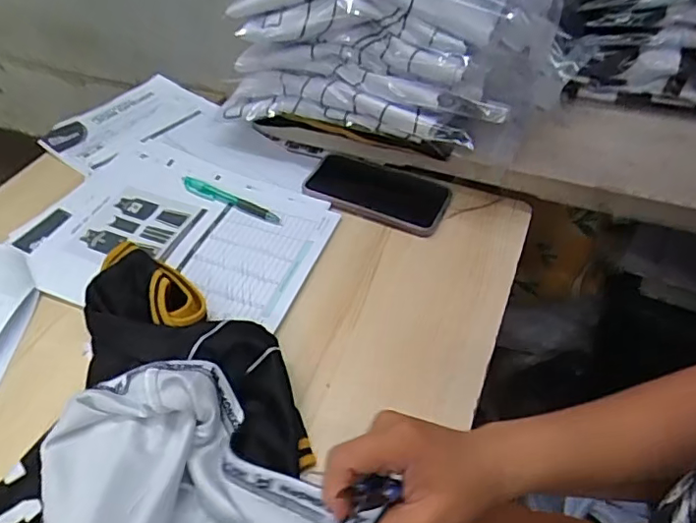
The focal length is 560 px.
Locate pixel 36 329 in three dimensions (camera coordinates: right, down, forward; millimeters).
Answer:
(-300, 66, 535)

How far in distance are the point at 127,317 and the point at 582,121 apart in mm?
564

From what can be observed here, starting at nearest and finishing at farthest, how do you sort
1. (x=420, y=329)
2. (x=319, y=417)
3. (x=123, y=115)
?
(x=319, y=417) → (x=420, y=329) → (x=123, y=115)

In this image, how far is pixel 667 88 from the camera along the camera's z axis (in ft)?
2.17

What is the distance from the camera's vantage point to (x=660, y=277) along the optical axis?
81.8 centimetres

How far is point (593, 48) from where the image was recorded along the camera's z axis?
654 millimetres

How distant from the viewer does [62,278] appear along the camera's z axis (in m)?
0.56

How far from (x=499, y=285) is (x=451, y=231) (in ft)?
0.29

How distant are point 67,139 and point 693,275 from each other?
34.84 inches

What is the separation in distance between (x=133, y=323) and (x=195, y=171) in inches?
9.90

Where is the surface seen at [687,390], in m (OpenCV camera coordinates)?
(0.232, 0.088, 0.380)

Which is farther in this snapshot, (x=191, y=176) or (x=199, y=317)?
(x=191, y=176)

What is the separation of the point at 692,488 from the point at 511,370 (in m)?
0.75

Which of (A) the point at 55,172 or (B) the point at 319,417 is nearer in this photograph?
(B) the point at 319,417

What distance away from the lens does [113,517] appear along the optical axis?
0.38 m

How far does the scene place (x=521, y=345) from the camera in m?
0.98

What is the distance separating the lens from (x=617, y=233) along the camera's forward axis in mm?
868

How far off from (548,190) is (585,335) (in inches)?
18.26

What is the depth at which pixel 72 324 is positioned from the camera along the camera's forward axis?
0.54 meters

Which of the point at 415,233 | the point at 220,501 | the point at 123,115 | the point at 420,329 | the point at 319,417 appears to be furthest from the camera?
the point at 123,115

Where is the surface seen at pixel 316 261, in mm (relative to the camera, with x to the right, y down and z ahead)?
(-34, 1, 589)

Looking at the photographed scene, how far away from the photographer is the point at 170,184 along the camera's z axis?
662mm
